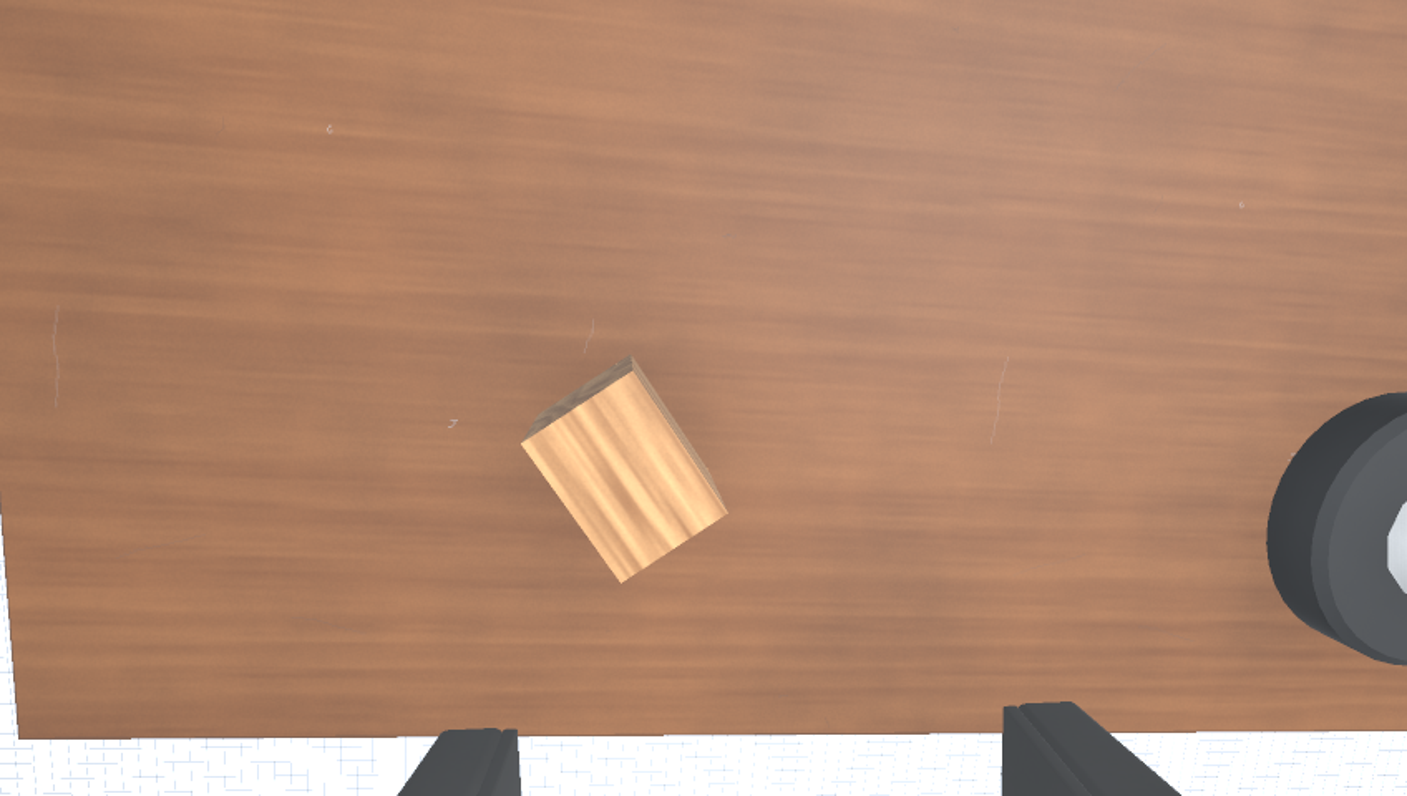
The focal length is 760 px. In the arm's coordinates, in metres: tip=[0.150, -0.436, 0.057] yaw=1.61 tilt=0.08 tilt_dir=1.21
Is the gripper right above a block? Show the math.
Block: at (624, 468)
Where the gripper would land: (684, 495)
Offset right in the image ~ -0.017 m
Offset up in the image ~ 0.020 m
Image right, in the arm's axes = (cos(yaw), sin(yaw)) = (cos(1.61), sin(1.61)) = (-0.039, 0.999)
Image up, in the arm's axes = (-sin(yaw), cos(yaw)) = (-0.999, -0.039)
Move = offset right * image right + offset up * image up = -0.017 * (-0.039, 0.999) + 0.020 * (-0.999, -0.039) = (-0.019, -0.018) m
Goal = tip + move = (0.150, -0.436) + (-0.019, -0.018) = (0.131, -0.454) m
Distance to move = sqrt((-0.019)**2 + (-0.018)**2) = 0.026 m
Lined up (within 0.02 m)? 0.026 >= 0.02, so no
